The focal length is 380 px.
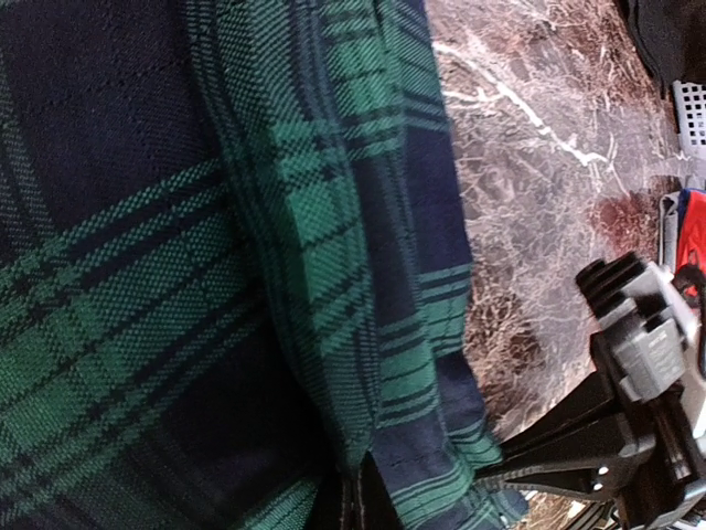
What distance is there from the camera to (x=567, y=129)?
183mm

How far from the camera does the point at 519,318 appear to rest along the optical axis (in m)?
0.174

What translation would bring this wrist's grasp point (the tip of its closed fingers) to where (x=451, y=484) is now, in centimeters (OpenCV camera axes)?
(4.3, 3.8, 4.5)

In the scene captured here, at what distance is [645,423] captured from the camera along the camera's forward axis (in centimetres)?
11.5

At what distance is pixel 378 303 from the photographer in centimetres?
9.0

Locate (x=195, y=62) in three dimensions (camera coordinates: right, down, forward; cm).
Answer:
(-3.0, -4.2, 6.6)

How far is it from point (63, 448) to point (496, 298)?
16.9 cm

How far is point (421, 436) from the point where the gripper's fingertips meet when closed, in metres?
0.032

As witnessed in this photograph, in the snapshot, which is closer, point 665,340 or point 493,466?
point 665,340

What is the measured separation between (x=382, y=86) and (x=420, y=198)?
0.034 metres

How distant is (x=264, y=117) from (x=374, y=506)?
0.080 meters

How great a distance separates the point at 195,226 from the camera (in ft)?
0.253

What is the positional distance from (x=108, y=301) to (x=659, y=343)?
0.140 meters

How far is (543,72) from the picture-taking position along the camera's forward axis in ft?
0.558

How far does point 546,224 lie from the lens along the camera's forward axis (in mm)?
178

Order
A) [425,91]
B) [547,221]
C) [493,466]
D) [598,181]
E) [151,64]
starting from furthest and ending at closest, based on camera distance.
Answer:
1. [598,181]
2. [547,221]
3. [493,466]
4. [425,91]
5. [151,64]

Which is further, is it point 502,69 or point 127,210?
point 502,69

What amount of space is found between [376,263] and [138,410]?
63 mm

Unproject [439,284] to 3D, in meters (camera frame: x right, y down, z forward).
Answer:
(0.028, 0.005, 0.109)

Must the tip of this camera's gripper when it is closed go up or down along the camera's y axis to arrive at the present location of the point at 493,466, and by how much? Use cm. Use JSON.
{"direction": "down", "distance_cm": 4.1}

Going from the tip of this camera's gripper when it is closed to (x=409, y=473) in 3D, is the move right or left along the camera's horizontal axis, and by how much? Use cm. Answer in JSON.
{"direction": "right", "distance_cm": 2.1}

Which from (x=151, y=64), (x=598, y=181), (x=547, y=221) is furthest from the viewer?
(x=598, y=181)

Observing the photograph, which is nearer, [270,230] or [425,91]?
[270,230]

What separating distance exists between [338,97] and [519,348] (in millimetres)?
158

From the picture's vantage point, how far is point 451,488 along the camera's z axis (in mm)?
139

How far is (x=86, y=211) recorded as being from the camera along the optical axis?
0.061m

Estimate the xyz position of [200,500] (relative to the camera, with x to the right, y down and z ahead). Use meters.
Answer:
(-0.036, 0.059, 0.079)
